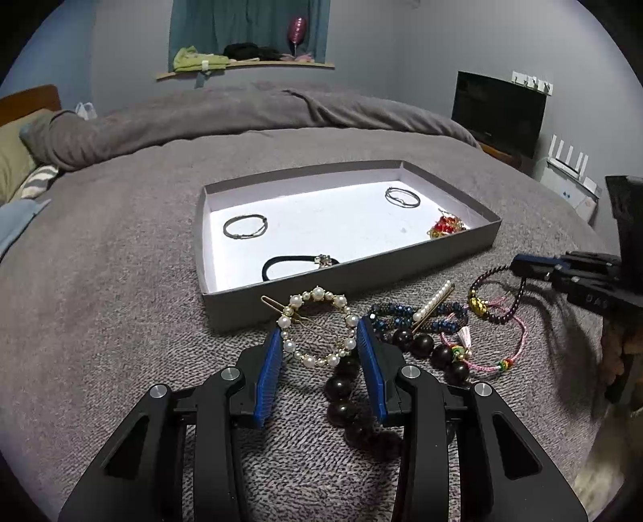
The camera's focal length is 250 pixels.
The straight pearl barrette at column 434, row 300 is at a depth of 16.8 centimetres.
Measured in 3D, the distance from the straight pearl barrette at column 434, row 300 to the grey tray at column 225, row 309 is 14.3 centimetres.
Seen from the camera, of pixel column 266, row 134 and the grey tray at column 225, row 309 the further one is pixel column 266, row 134.
